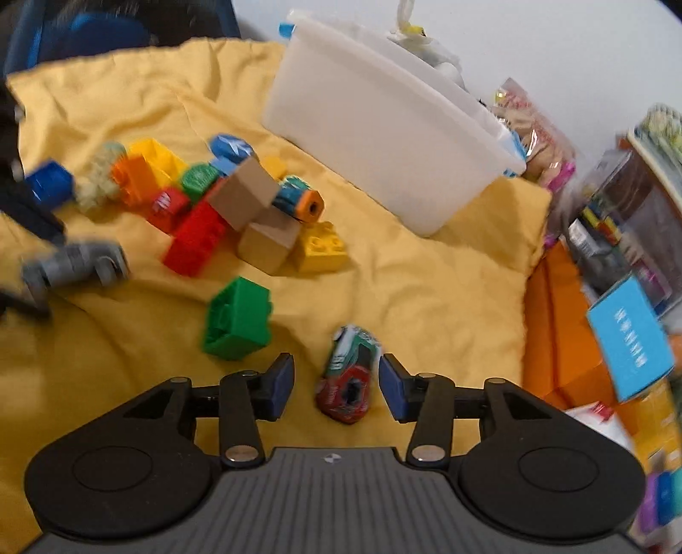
which is nearer, the surface at (508, 91) or the surface at (440, 89)
Return JSON.
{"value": "surface at (440, 89)"}
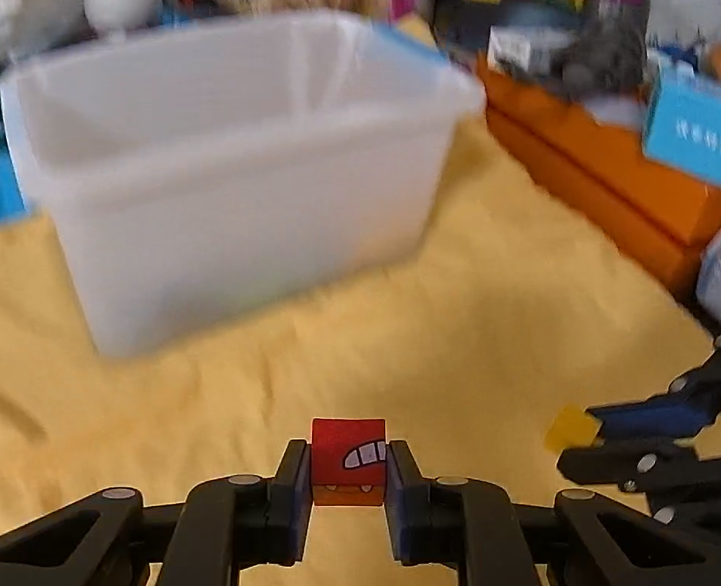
which is nearer, the surface at (303, 476) or the surface at (259, 351)
Return JSON.
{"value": "surface at (303, 476)"}
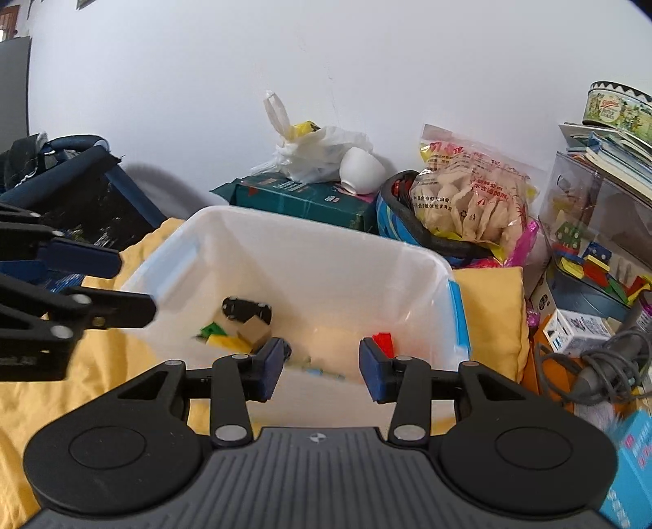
which is nearer, the surface at (351, 126) or the surface at (472, 231)
Return JSON.
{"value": "surface at (472, 231)"}
